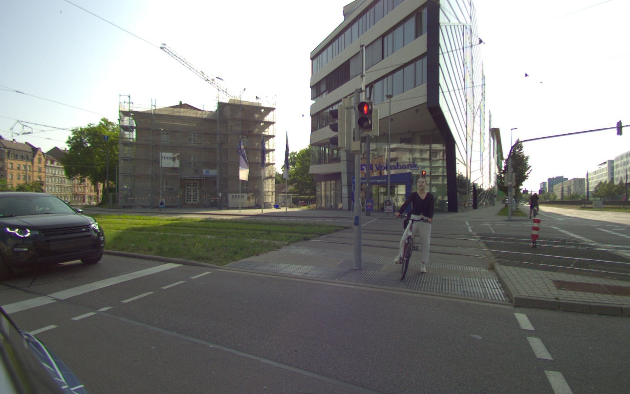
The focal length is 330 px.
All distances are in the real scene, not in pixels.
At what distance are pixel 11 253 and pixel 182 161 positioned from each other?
42817mm

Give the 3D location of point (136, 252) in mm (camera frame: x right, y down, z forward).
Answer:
(-4608, 1465, 8673)

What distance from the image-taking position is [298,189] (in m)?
76.3

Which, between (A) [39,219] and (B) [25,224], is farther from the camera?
(A) [39,219]

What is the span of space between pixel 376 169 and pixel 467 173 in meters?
10.5

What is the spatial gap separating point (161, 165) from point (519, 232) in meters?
42.2

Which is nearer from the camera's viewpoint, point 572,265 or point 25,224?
point 25,224

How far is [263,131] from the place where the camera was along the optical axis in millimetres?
52897

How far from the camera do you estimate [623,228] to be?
1552 cm

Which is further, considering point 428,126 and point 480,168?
point 480,168

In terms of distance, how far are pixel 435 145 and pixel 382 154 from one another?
260 inches

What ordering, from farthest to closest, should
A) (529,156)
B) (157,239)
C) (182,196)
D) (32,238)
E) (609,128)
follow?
(182,196) > (529,156) > (609,128) > (157,239) > (32,238)

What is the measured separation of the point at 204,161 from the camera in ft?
156

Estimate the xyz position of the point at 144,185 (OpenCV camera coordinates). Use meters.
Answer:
(-21.90, -1.40, 43.25)

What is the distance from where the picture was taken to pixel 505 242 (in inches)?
423

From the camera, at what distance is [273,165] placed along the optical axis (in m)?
48.4

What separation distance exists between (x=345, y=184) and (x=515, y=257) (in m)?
29.3

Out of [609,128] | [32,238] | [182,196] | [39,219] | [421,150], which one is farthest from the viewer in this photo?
[182,196]

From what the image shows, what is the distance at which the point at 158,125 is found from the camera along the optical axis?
45.4 meters

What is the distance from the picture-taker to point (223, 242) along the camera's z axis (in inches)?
418

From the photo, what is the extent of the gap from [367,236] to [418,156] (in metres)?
25.0

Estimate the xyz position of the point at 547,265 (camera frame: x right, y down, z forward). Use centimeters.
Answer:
(489, 140, 675)

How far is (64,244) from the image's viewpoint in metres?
6.44
